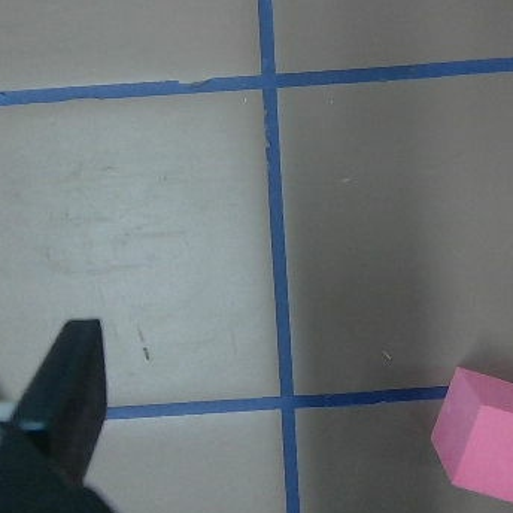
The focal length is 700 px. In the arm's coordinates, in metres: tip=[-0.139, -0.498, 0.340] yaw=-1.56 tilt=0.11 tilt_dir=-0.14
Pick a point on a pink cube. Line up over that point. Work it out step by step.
Pink cube: at (494, 460)
Going straight down, the gripper lands at: (282, 171)
Gap right in the picture ~ 0.134 m
Gap up in the picture ~ -0.185 m
Picture right, in the arm's axes = (cos(yaw), sin(yaw)) = (cos(-1.56), sin(-1.56)) = (0.011, -1.000)
Picture up, in the arm's axes = (-sin(yaw), cos(yaw)) = (1.000, 0.011)
Move = gap right * picture right + gap up * picture up = 0.134 * (0.011, -1.000) + (-0.185) * (1.000, 0.011) = (-0.184, -0.136) m
New position = tip + move = (-0.139, -0.498) + (-0.184, -0.136) = (-0.323, -0.634) m
Distance to move = sqrt((-0.184)**2 + (-0.136)**2) = 0.229 m
Lined up before moving (within 0.02 m)? 0.229 >= 0.02, so no
